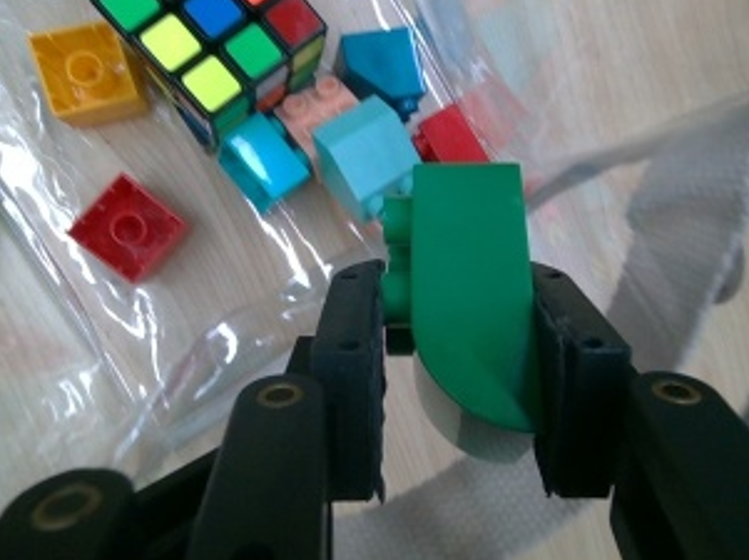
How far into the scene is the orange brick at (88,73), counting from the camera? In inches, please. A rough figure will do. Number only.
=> 8
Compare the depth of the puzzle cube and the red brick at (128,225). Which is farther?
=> red brick
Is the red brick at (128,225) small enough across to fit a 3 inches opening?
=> Yes.
